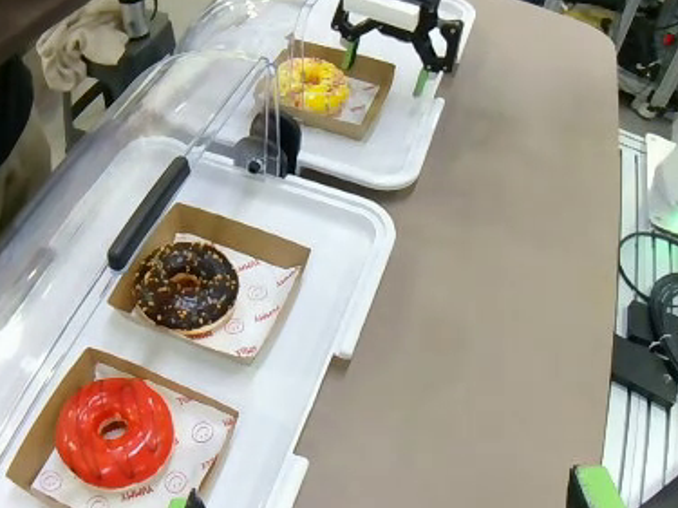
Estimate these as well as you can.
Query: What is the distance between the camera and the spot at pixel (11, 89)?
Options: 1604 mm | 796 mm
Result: 796 mm
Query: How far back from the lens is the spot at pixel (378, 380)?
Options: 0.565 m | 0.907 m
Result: 0.565 m
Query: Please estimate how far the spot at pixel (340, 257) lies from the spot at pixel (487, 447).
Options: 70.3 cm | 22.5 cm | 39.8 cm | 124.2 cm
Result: 22.5 cm
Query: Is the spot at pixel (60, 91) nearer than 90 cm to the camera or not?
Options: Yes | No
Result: No
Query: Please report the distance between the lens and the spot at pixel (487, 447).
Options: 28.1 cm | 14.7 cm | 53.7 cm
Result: 53.7 cm
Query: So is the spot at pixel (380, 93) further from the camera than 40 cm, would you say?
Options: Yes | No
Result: Yes
